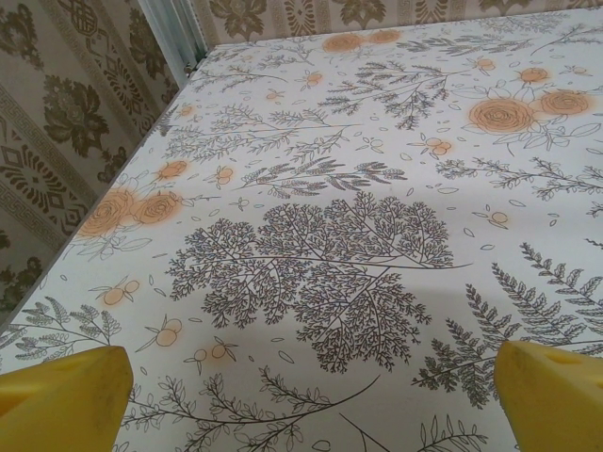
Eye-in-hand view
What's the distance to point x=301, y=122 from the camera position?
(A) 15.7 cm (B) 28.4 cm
B
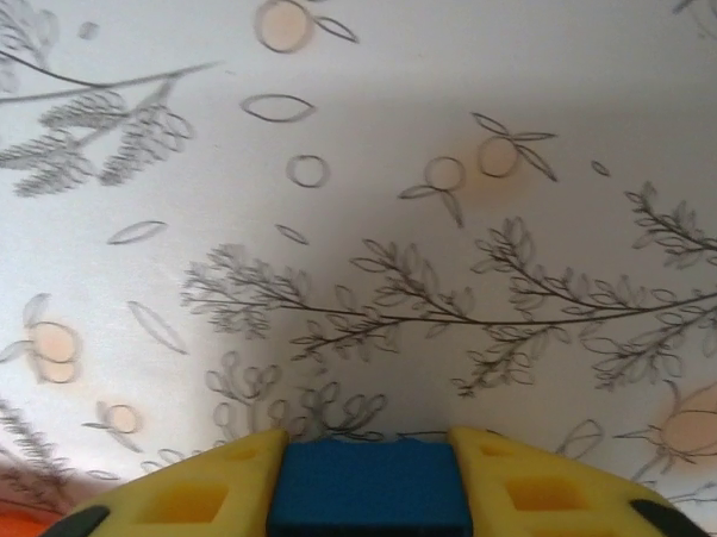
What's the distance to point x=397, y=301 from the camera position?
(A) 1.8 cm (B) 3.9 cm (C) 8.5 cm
C
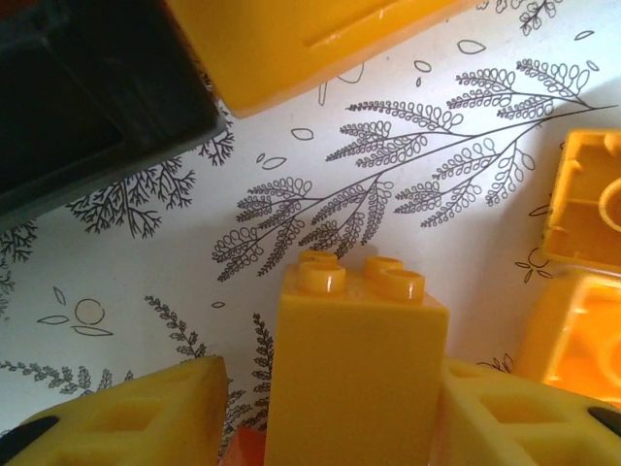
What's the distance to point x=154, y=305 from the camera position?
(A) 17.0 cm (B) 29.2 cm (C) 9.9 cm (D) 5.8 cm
C
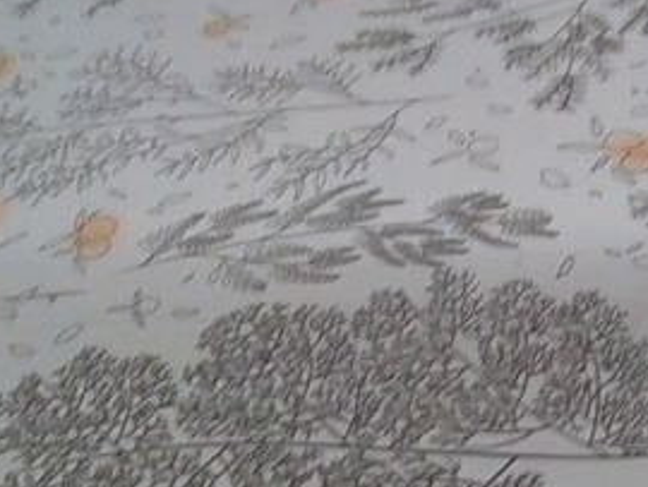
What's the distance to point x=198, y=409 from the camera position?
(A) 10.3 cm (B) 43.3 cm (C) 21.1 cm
C
